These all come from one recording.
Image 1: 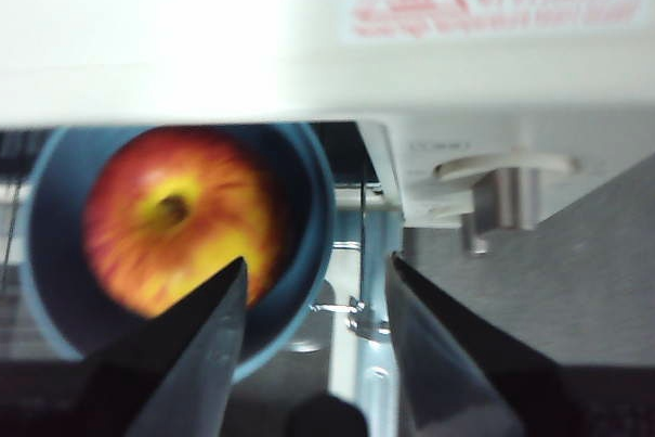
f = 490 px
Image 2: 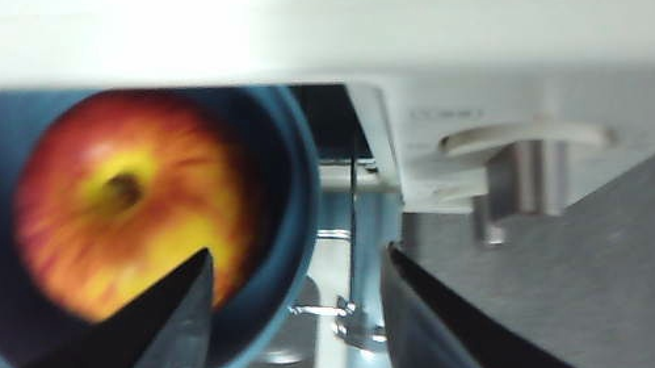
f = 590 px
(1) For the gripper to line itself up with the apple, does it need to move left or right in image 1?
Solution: Left.
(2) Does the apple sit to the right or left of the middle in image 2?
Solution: Left.
